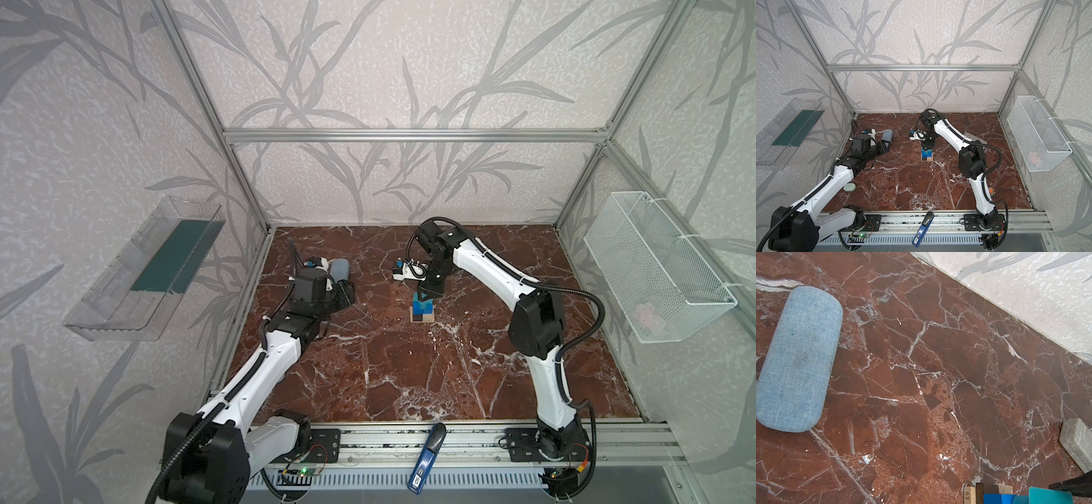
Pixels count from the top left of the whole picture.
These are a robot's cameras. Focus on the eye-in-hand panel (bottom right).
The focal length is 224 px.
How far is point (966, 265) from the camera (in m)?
0.480
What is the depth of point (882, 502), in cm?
25.7
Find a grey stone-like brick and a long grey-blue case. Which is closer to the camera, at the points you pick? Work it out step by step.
Grey stone-like brick: at (1077, 439), depth ≈ 45.7 cm
Long grey-blue case: at (799, 359), depth ≈ 22.0 cm
Compare the depths: 22.0 < 45.7
Answer: long grey-blue case
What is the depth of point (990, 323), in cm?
48.4
